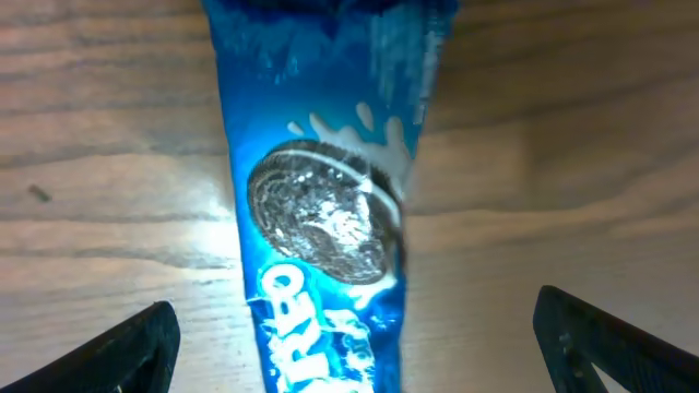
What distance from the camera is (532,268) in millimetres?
139

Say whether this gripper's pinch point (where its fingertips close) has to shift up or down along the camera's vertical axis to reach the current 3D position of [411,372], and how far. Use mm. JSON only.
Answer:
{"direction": "down", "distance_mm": 47}

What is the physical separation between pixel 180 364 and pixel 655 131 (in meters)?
0.20

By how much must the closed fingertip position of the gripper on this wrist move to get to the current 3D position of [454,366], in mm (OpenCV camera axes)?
(50, 44, 66)

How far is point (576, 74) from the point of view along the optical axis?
10.8 cm

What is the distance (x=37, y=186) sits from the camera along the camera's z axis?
11.6 centimetres

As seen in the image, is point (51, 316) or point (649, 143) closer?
point (649, 143)

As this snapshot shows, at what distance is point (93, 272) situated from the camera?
131mm

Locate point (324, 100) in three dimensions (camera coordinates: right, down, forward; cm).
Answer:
(-0.5, -2.4, 9.0)

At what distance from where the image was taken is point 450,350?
0.515 feet

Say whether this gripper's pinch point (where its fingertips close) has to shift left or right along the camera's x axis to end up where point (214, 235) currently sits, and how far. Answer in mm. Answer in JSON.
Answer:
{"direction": "left", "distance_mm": 47}

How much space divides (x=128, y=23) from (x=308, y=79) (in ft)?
0.18

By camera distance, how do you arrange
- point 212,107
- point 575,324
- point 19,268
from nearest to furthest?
1. point 575,324
2. point 212,107
3. point 19,268

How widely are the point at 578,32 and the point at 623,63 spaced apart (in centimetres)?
1.9

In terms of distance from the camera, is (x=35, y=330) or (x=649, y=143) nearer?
(x=649, y=143)

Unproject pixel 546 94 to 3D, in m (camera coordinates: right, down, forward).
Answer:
(0.063, -0.032, 0.110)

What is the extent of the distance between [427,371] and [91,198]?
0.15 m

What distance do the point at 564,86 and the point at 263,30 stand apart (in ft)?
0.30

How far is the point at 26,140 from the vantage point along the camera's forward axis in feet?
0.36

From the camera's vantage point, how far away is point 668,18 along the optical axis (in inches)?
4.03

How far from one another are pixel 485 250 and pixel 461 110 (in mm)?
55

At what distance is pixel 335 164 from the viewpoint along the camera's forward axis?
0.09 metres

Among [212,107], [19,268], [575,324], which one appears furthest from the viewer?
[19,268]

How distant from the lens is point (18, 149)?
11.0 cm

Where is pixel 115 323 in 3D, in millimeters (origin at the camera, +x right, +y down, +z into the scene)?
(-94, 52, 142)

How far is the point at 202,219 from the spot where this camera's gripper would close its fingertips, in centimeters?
6.4

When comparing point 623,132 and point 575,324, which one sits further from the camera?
point 623,132
